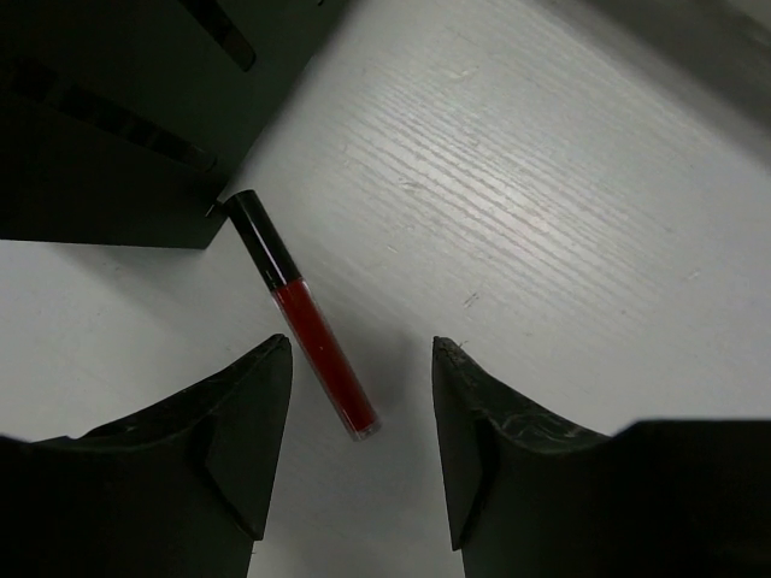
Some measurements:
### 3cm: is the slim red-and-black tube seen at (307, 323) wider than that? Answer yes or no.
No.

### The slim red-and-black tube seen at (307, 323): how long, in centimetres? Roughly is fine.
11

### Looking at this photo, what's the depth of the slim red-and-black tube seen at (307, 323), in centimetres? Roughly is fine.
18

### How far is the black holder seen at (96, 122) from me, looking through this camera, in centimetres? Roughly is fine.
10

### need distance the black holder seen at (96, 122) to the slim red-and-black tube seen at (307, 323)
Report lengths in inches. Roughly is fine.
4

